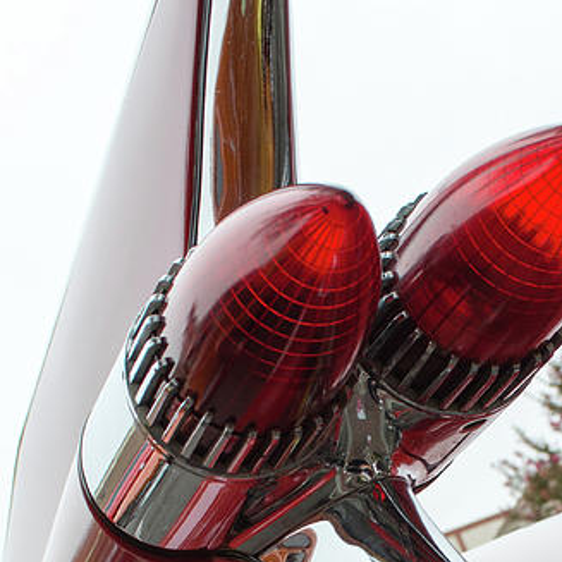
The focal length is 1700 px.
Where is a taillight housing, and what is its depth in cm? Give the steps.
Position in the image: (236, 375)
Endpoints: (140, 543), (342, 193)
Apparent size = √((342 − 140)² + (543 − 193)²) = 404 px
Actual size ≈ 18.0 cm
Depth = focal length × actual size / apparent size = 1700 × 18.0 / 404 = 75.7 cm
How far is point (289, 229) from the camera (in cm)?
72.1
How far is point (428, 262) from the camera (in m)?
0.79
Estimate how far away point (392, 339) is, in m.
0.81
